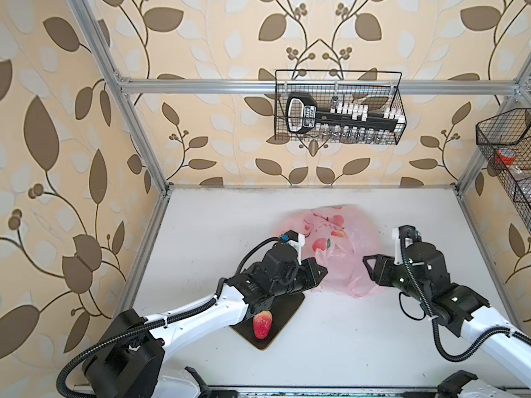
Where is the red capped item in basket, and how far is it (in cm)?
(507, 154), 89.2 cm
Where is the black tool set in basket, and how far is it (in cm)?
(303, 115), 86.0 cm
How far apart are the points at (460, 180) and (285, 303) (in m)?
0.852
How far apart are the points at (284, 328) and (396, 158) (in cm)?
73.7
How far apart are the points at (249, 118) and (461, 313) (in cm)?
81.9
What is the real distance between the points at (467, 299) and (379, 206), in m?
0.687
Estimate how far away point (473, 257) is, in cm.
103.3
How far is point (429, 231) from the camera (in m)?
1.098
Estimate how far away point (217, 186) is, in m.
1.255
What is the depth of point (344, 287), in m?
0.899
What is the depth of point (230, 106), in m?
1.009
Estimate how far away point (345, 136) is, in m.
0.901
